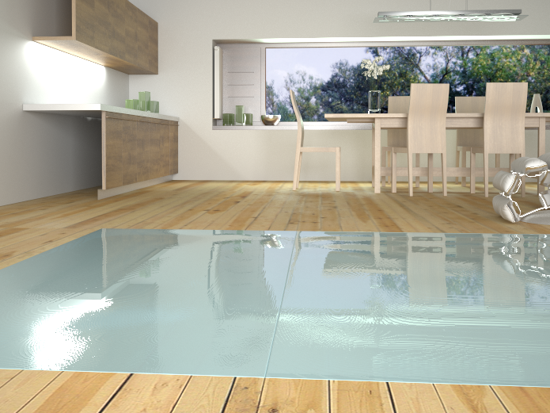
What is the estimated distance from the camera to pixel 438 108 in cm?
639

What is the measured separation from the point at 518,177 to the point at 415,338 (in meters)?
2.71

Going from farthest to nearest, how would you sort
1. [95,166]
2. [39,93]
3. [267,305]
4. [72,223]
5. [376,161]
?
[95,166], [376,161], [39,93], [72,223], [267,305]

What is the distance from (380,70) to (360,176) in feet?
6.42

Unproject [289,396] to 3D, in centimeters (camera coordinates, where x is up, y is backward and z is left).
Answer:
(-37, -140, -3)

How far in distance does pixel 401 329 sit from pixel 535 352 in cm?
34

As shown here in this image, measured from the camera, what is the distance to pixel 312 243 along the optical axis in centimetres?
343

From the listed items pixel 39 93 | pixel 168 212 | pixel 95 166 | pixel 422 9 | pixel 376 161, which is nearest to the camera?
pixel 168 212

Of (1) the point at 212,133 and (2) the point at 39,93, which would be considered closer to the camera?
(2) the point at 39,93

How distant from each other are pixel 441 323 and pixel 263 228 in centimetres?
211

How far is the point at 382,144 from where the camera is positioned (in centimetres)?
875

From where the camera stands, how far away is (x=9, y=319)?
195 centimetres

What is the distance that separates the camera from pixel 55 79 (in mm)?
6345

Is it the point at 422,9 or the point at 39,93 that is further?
the point at 422,9

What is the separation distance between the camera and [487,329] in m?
1.90

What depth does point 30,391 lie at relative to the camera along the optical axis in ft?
4.59

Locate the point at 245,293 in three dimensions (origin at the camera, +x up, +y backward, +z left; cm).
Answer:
(-28, -230, 10)

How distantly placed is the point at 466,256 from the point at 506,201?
1.39 metres

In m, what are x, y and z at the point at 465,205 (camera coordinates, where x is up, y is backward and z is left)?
(0.01, -5.49, -1.47)

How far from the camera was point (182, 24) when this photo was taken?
28.7 ft

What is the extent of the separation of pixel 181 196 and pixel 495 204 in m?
2.84

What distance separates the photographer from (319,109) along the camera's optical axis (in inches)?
361
